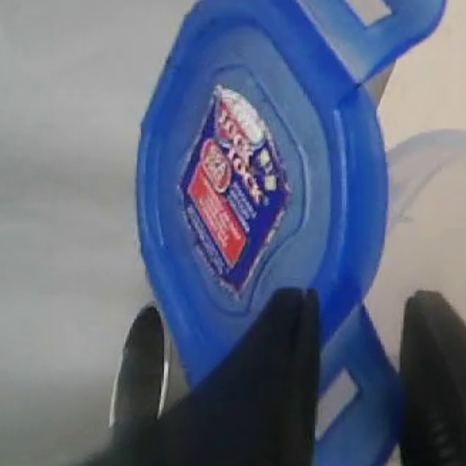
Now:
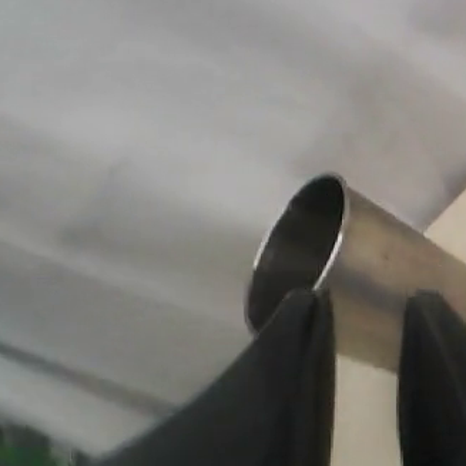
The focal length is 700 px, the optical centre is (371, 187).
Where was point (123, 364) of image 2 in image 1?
out of view
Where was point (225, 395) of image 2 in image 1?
on the gripper
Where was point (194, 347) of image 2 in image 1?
out of view
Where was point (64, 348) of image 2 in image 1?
out of view
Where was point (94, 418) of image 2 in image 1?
out of view
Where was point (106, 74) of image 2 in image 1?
out of view
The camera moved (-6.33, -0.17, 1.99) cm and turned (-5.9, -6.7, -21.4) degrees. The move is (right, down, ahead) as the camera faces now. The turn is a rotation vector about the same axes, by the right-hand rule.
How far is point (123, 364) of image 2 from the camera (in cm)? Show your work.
Same point in image 1: out of view, so can't triangulate
Estimated depth ≈ 59.9 cm
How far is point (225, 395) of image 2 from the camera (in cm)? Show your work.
Same point in image 1: it moves with the camera, so can't triangulate
Estimated depth ≈ 8.0 cm
